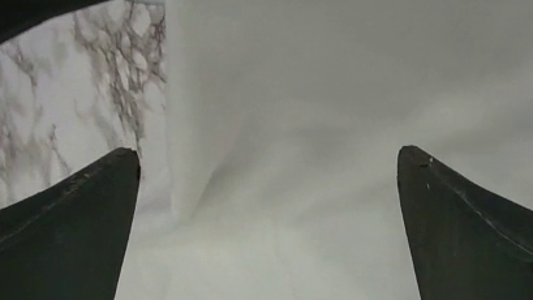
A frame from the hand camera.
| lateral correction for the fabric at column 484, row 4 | Right. |
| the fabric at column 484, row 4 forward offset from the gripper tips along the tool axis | 4.0 in. |
